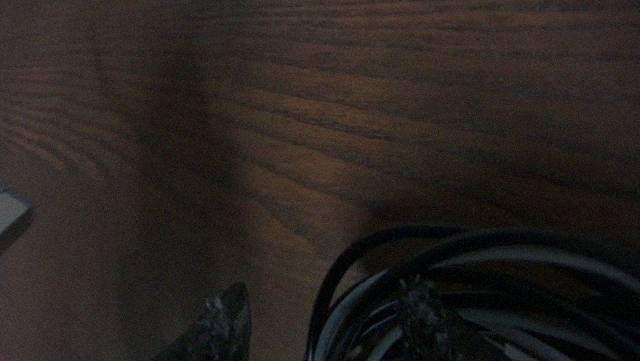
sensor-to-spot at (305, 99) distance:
15.3 centimeters.
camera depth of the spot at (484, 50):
11.7 centimeters.
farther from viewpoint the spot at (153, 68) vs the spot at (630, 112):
The spot at (153, 68).
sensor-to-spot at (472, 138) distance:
11.5 centimeters.
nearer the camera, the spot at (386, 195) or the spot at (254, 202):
The spot at (386, 195).
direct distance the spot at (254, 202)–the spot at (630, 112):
12.9 centimeters.
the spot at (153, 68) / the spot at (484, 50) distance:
18.7 centimeters.
